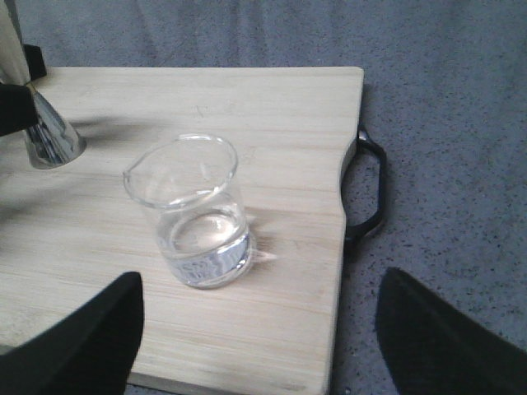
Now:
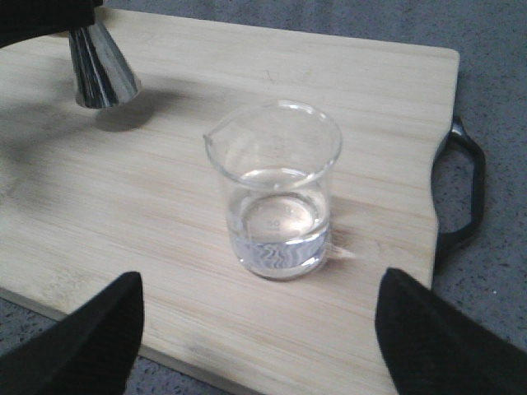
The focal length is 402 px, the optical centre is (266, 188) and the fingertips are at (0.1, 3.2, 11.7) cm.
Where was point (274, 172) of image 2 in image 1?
[190, 195]
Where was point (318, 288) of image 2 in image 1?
[246, 289]
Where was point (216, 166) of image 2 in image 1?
[135, 199]
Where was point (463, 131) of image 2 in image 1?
[367, 137]
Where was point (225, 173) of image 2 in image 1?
[145, 203]
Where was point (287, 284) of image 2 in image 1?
[219, 290]
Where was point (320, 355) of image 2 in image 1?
[246, 344]
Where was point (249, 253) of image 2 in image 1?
[181, 269]
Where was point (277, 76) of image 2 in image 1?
[206, 109]
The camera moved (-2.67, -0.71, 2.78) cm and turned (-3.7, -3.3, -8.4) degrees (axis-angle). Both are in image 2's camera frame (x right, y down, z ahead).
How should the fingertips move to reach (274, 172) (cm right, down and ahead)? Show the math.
Same point in image 1: (190, 195)
Lens distortion: small
With the camera's turn undone = (190, 195) rotated by (3.7, 3.3, 8.4) degrees = (215, 160)
Shift in x = 215 - 274 = -59 px
Pixels from centre = 215 - 266 = -51 px
Depth = (focal length * move right - pixels from centre * move ahead) / shift = (402 * (-2.67) - (-51) * 2.78) / (-59) = (-1073.34 - (-141.78)) / (-59) = -931.56 / (-59) = 15.8 cm
Right of the camera = (x - centre x) * depth / focal length = (274 - 266) * 15.8 / 402 = 0.3 cm
Down from the camera = (y - centre y) * depth / focal length = (172 - 188) * 15.8 / 402 = -0.6 cm
Offset = (right, down, depth) - fingertips = (0.3, -0.6, 15.8) - (0.1, 3.2, 11.7) = (0.2, -3.8, 4.1) cm
If I closed now, would that point be between the fingertips? no
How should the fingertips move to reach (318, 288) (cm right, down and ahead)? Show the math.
Same point in image 1: (246, 289)
Lens distortion: small
With the camera's turn undone = (246, 289) rotated by (3.7, 3.3, 8.4) degrees = (257, 259)
Shift in x = 257 - 318 = -61 px
Pixels from centre = 257 - 266 = -9 px
Depth = (focal length * move right - pixels from centre * move ahead) / shift = (402 * (-2.67) - (-9) * 2.78) / (-61) = (-1073.34 - (-25.02)) / (-61) = -1048.32 / (-61) = 17.2 cm
Right of the camera = (x - centre x) * depth / focal length = (318 - 266) * 17.2 / 402 = 2.2 cm
Down from the camera = (y - centre y) * depth / focal length = (288 - 188) * 17.2 / 402 = 4.3 cm
Offset = (right, down, depth) - fingertips = (2.2, 4.3, 17.2) - (0.1, 3.2, 11.7) = (2.1, 1.1, 5.5) cm
If I closed now, would that point be between the fingertips? no
